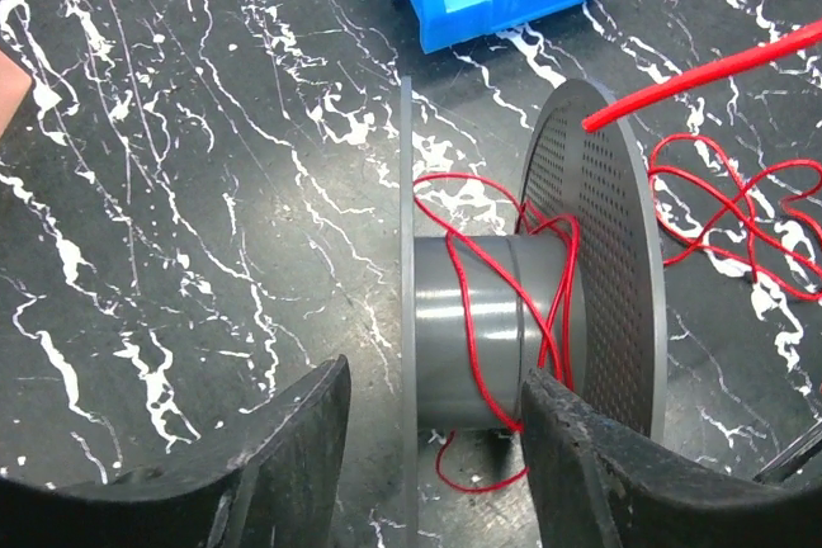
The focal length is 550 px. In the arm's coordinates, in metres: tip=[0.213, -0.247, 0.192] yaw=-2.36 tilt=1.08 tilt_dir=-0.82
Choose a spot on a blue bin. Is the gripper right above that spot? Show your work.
Blue bin: at (459, 22)
Spot straight below the gripper: (425, 383)
Error right in the picture ~ 0.021 m
Error up in the picture ~ 0.217 m
Picture right, in the arm's axes = (cos(yaw), sin(yaw)) = (cos(-2.36), sin(-2.36)) = (-0.710, -0.704)
Picture up, in the arm's axes = (-sin(yaw), cos(yaw)) = (0.704, -0.710)
Move = error right * picture right + error up * picture up = 0.021 * (-0.710, -0.704) + 0.217 * (0.704, -0.710) = (0.138, -0.169) m
Goal = tip + move = (0.213, -0.247) + (0.138, -0.169) = (0.351, -0.416) m
Distance to move = sqrt(0.138**2 + (-0.169)**2) = 0.218 m
Lined up (within 0.02 m)? 0.218 >= 0.02, so no
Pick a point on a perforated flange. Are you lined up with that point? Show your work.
Perforated flange: at (586, 182)
Spot straight below the gripper: (425, 383)
Error right in the picture ~ 0.051 m
Error up in the picture ~ 0.065 m
Picture right, in the arm's axes = (cos(yaw), sin(yaw)) = (cos(-2.36), sin(-2.36)) = (-0.710, -0.704)
Picture up, in the arm's axes = (-sin(yaw), cos(yaw)) = (0.704, -0.710)
Move = error right * picture right + error up * picture up = 0.051 * (-0.710, -0.704) + 0.065 * (0.704, -0.710) = (0.010, -0.082) m
Goal = tip + move = (0.213, -0.247) + (0.010, -0.082) = (0.223, -0.329) m
Distance to move = sqrt(0.010**2 + (-0.082)**2) = 0.083 m
Lined up (within 0.02 m)? 0.083 >= 0.02, so no
